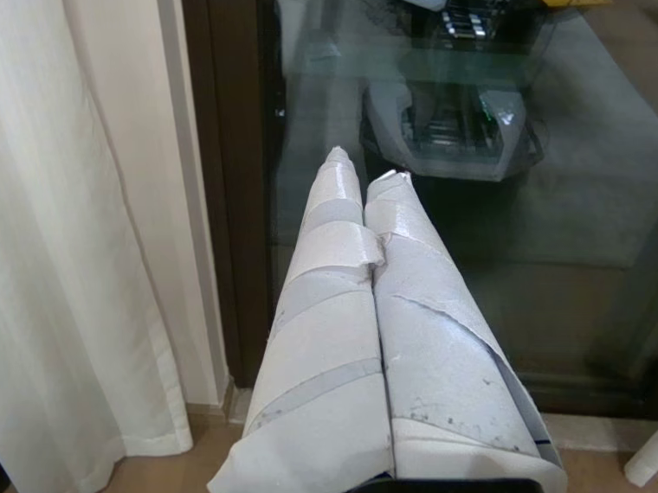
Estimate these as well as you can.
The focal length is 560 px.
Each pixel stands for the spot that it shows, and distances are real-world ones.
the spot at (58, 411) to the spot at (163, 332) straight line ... 23.5 centimeters
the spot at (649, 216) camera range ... 104.4 centimeters
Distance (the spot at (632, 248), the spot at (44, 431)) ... 115.1 centimeters
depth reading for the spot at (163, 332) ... 103.7 centimeters
